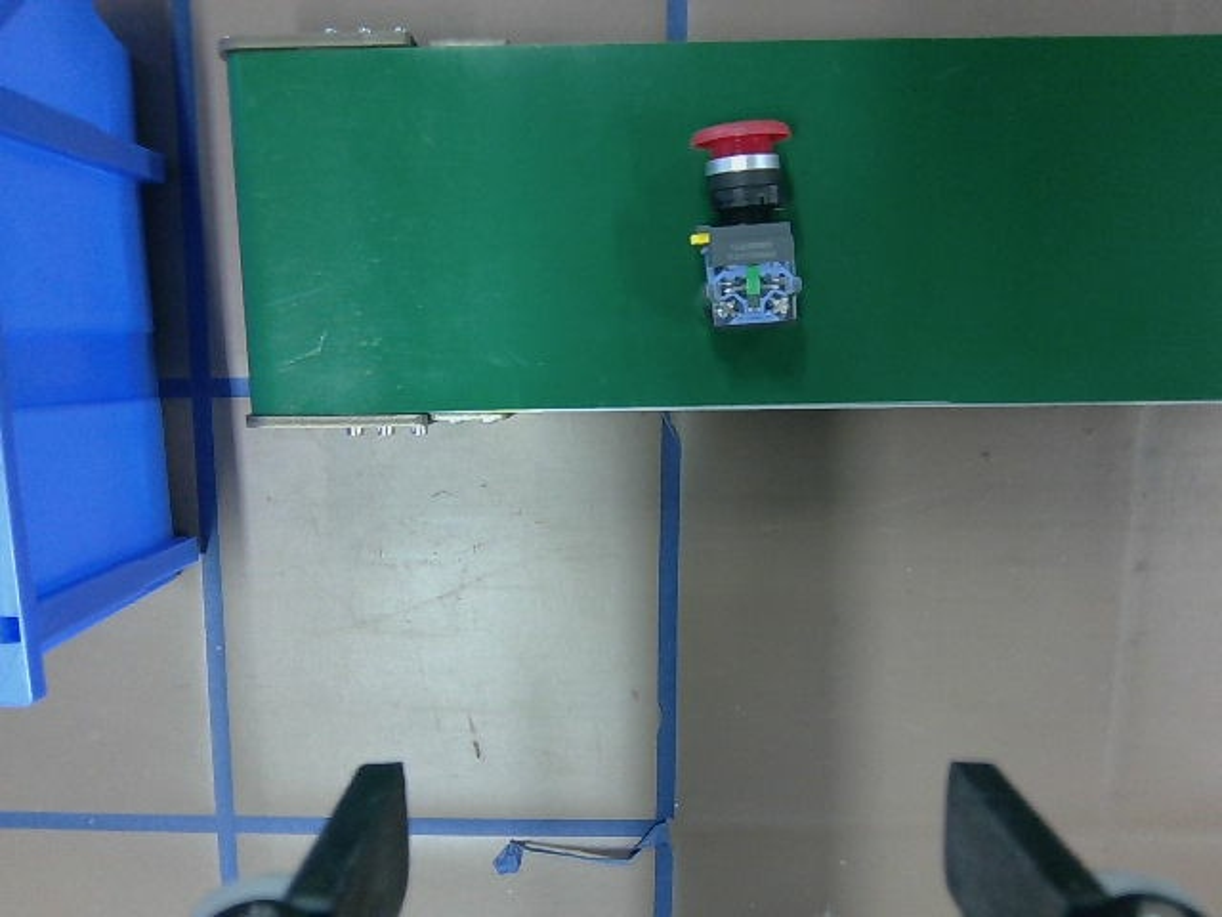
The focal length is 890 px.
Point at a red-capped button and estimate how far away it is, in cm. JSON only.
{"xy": [732, 138], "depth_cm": 36.3}
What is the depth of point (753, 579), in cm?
46.5
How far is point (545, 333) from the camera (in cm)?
37.9
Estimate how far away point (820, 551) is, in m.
0.463
